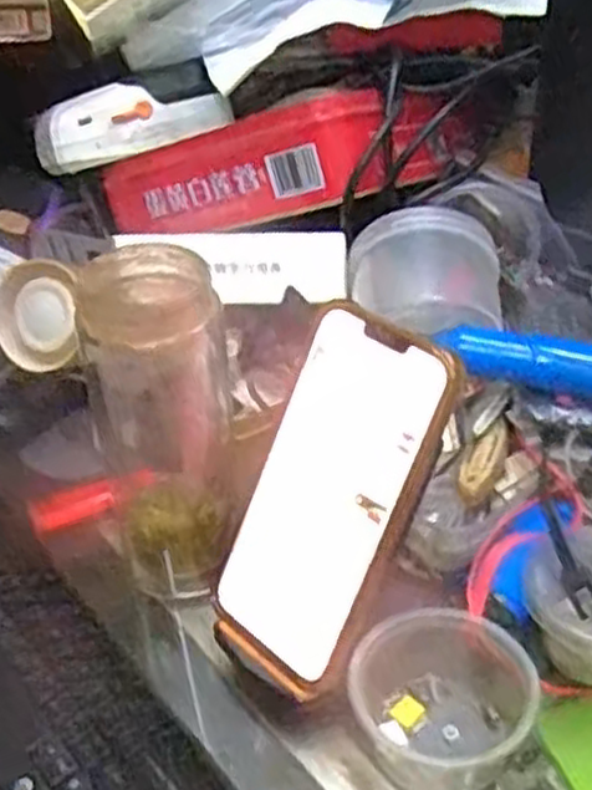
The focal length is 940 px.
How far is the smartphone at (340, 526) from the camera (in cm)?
41.8
